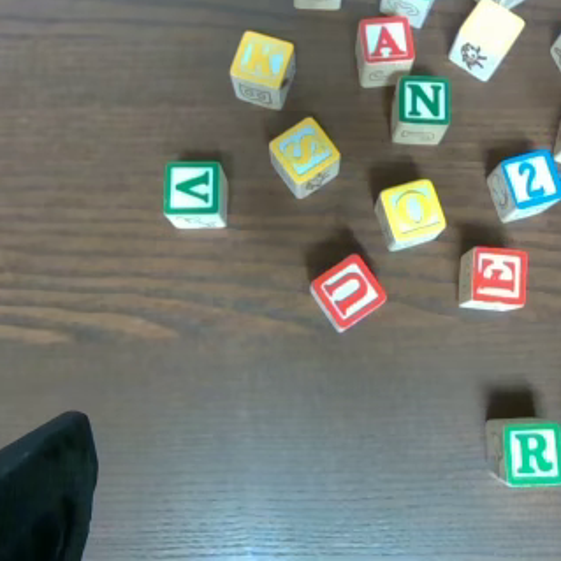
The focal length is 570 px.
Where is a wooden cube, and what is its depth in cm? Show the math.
Position in the image: (303, 150)
Endpoints: (279, 175), (331, 141)
Span in the image = √((331 - 279)² + (175 - 141)²) = 62 px
Actual span ≈ 3.4 cm
Distance = focal length · actual span / span in the image = 570 · 3.4 / 62 = 31.3 cm
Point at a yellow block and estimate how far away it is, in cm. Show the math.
Position in the image: (264, 53)
Endpoints: (238, 52), (285, 67)
Span in the image = √((285 - 238)² + (67 - 52)²) = 49 px
Actual span ≈ 2.8 cm
Distance = focal length · actual span / span in the image = 570 · 2.8 / 49 = 32.6 cm
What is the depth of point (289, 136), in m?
0.318
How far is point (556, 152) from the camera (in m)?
0.346
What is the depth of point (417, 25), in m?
0.366
